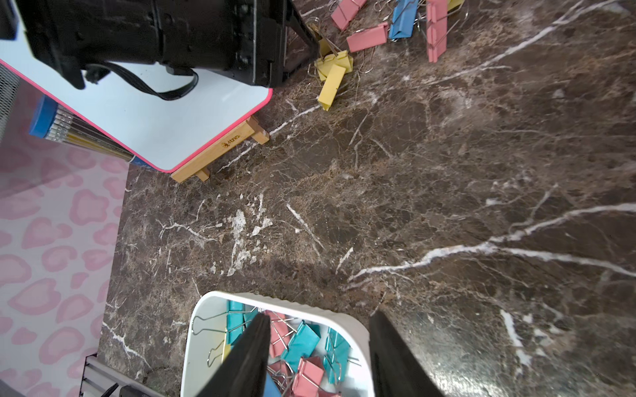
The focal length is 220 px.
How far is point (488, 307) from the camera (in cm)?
19.8
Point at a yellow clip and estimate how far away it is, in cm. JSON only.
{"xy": [336, 73], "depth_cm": 30.2}
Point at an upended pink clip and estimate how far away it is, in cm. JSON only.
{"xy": [438, 18], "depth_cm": 22.6}
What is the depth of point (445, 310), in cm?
21.4
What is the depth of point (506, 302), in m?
0.19
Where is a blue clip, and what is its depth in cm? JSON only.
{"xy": [398, 32], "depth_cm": 27.8}
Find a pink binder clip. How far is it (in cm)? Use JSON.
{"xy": [365, 39], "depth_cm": 29.9}
